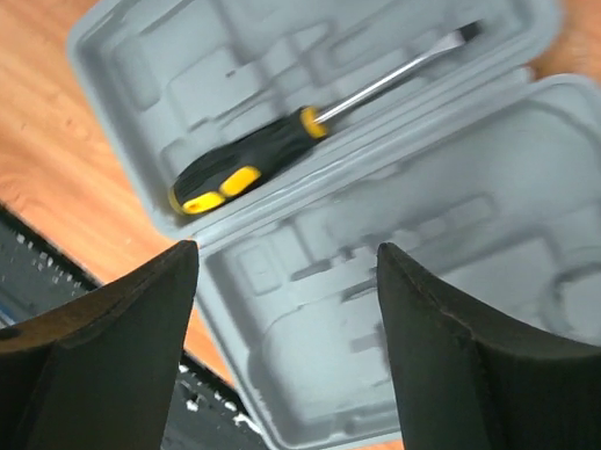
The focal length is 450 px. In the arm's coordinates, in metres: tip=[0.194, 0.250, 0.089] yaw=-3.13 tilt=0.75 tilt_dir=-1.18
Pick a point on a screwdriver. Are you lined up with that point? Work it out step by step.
Screwdriver: at (234, 168)
Where the gripper would land if lowered vertically: (338, 212)
Error right in the image ≈ -0.044 m
Error up in the image ≈ 0.021 m
Image right, in the arm's axes = (cos(yaw), sin(yaw)) = (cos(-3.13), sin(-3.13)) = (-1.000, -0.012)
Image up, in the arm's axes = (-sin(yaw), cos(yaw)) = (0.012, -1.000)
Move = error right * image right + error up * image up = -0.044 * (-1.000, -0.012) + 0.021 * (0.012, -1.000) = (0.044, -0.020) m
Goal = tip + move = (0.194, 0.250) + (0.044, -0.020) = (0.238, 0.230) m
Length of the move = sqrt(0.044^2 + (-0.020)^2) = 0.048 m
Lined up (within 0.02 m)? 0.048 >= 0.02, so no
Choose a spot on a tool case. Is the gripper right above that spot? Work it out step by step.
Tool case: at (498, 174)
Where the gripper would land if lowered vertically: (338, 212)
Error right in the image ≈ 0.068 m
Error up in the image ≈ 0.021 m
Image right, in the arm's axes = (cos(yaw), sin(yaw)) = (cos(-3.13), sin(-3.13)) = (-1.000, -0.012)
Image up, in the arm's axes = (-sin(yaw), cos(yaw)) = (0.012, -1.000)
Move = error right * image right + error up * image up = 0.068 * (-1.000, -0.012) + 0.021 * (0.012, -1.000) = (-0.068, -0.022) m
Goal = tip + move = (0.194, 0.250) + (-0.068, -0.022) = (0.126, 0.228) m
Length of the move = sqrt((-0.068)^2 + (-0.022)^2) = 0.071 m
Lined up (within 0.02 m)? 0.071 >= 0.02, so no
